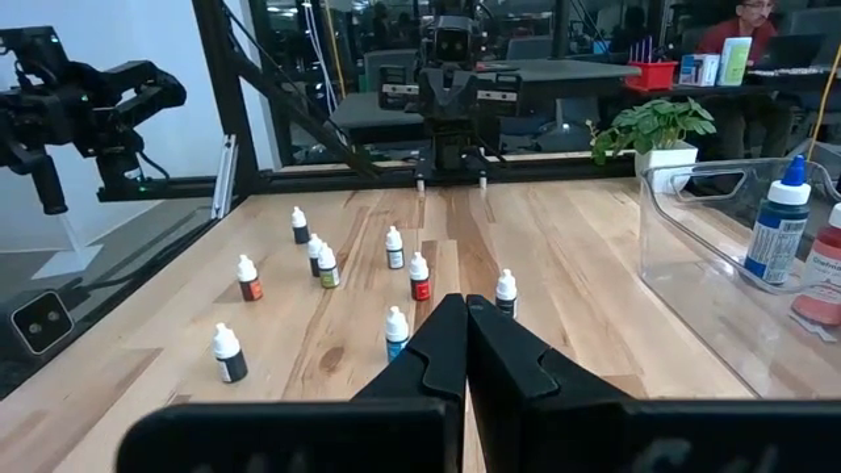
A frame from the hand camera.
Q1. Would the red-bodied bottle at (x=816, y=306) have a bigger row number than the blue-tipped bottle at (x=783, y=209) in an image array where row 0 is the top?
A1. Yes.

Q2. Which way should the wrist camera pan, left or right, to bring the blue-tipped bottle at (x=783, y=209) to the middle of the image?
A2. Right.

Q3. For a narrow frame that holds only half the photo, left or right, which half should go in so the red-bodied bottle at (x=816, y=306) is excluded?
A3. Left.

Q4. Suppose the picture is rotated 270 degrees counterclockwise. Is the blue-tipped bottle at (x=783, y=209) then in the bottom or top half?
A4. Bottom.

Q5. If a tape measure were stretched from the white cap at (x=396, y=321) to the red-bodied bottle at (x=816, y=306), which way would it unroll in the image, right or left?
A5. Right.

